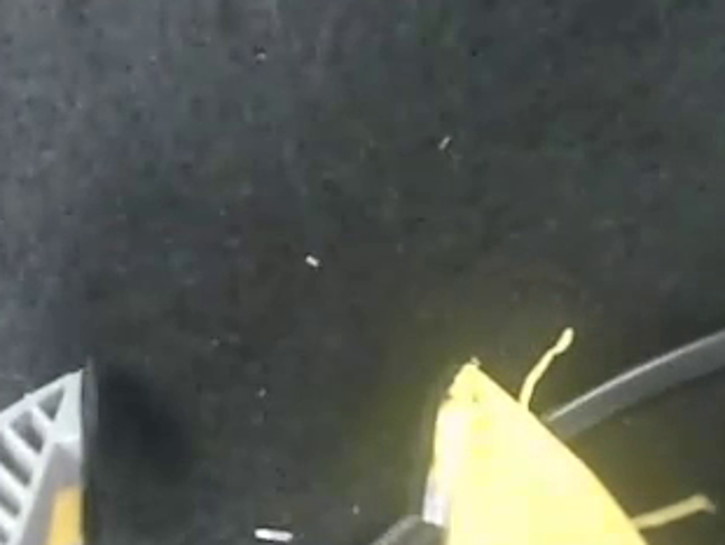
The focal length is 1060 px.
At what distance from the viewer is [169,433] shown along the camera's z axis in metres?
0.123

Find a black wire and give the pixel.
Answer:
[698,349]

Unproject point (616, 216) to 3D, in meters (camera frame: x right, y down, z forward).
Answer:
(0.029, -0.007, 0.128)

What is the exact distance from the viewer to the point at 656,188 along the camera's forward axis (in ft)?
0.422

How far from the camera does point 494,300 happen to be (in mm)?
128

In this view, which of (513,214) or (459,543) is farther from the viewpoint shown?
(513,214)

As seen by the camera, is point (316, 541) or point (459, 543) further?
point (316, 541)

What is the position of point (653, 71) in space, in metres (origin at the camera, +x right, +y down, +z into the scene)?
(0.032, -0.023, 0.126)

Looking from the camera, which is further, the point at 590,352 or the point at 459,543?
the point at 590,352

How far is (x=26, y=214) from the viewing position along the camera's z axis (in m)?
0.116

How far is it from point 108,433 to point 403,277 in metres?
0.039

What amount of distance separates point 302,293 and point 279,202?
1.1 centimetres

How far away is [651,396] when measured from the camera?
133 mm

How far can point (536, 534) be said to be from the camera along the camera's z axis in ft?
0.329

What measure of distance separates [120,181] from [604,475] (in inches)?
2.68

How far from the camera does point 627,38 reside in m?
0.125

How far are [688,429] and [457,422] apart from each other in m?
0.035

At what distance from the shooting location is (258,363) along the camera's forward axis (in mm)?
124
